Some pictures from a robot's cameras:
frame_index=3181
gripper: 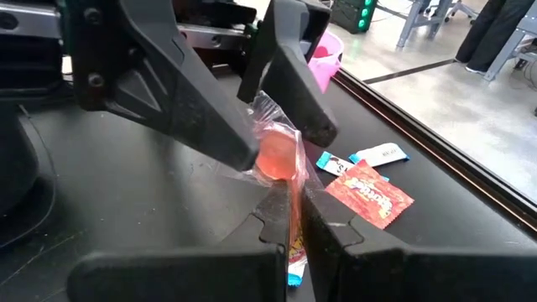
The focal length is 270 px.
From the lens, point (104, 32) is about 9.5 cm away.
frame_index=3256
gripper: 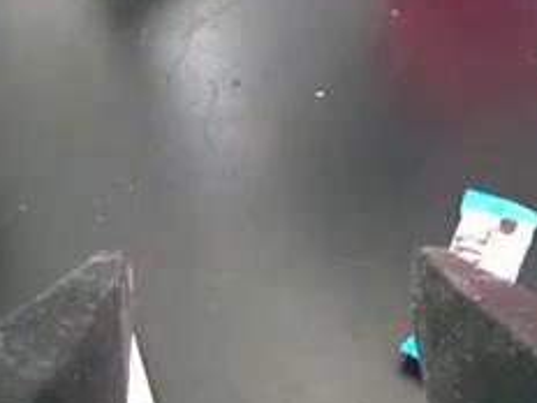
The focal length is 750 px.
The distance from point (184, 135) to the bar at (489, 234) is 16.0 cm.
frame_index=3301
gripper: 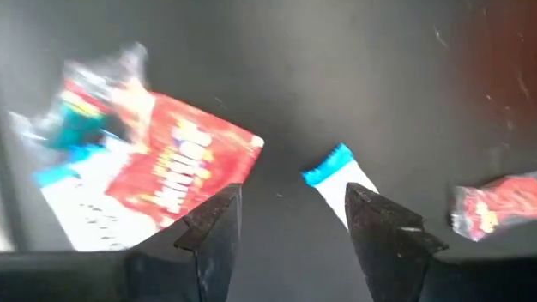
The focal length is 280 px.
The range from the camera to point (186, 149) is 16.5 cm.
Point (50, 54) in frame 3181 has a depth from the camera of 11.2 cm.
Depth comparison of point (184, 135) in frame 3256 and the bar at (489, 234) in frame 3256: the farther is point (184, 135) in frame 3256.
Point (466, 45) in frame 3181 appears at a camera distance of 277.9 cm.
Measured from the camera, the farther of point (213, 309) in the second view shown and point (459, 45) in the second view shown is point (459, 45) in the second view shown.
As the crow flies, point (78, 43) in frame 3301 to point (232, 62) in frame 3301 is 10.3 cm.
